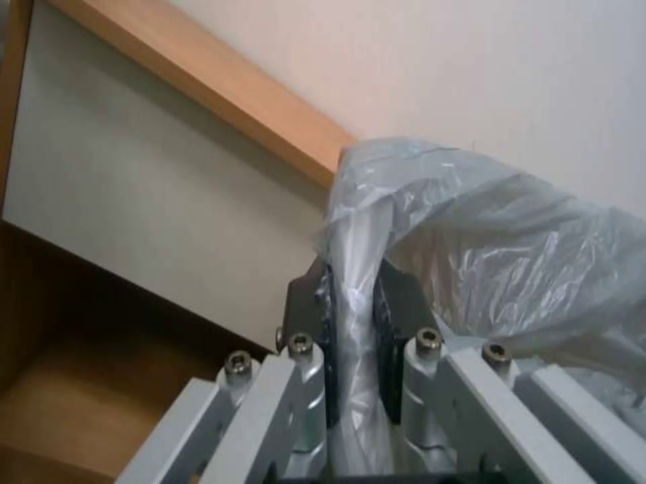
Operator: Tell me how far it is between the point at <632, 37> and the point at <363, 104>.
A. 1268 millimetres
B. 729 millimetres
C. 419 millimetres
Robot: C
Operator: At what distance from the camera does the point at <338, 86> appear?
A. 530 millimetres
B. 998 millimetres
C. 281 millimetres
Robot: A
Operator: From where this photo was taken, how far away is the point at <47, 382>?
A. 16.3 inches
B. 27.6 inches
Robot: A
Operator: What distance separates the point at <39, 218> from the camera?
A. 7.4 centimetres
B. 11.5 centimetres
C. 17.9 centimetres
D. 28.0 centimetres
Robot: D
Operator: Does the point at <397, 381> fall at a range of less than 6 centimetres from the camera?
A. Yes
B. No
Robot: B
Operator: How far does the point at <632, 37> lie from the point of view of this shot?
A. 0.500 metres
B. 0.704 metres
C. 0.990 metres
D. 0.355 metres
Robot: A
